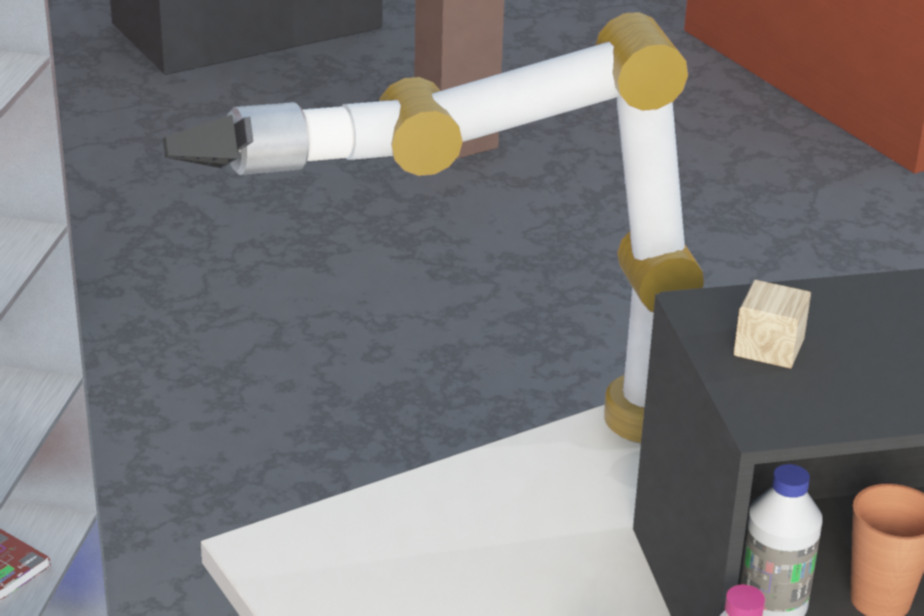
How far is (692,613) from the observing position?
160.1 cm

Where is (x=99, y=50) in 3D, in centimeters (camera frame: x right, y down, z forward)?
(-81.3, -57.8, 418.6)

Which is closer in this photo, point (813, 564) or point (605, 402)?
point (813, 564)

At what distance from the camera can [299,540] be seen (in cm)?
174.2

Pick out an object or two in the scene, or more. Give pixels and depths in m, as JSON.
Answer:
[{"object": "bottle", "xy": [782, 543], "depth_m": 1.595}, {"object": "cup", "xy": [885, 555], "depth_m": 1.606}]

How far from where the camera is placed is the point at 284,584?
1690 mm

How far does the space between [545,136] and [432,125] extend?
2.237 metres

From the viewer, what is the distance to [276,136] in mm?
1628

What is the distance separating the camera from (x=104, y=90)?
4.016 meters

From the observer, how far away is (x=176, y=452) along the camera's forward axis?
294.8cm

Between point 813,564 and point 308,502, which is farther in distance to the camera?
point 308,502

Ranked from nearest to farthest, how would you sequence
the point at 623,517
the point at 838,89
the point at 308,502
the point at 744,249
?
the point at 623,517 < the point at 308,502 < the point at 744,249 < the point at 838,89

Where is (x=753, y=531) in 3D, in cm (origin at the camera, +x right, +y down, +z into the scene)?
(25.2, 19.3, 161.2)

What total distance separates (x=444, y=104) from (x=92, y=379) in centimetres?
157.7

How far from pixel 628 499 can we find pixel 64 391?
0.830 m

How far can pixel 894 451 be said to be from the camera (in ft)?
5.851

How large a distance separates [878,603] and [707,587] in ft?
0.618

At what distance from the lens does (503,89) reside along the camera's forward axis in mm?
1676
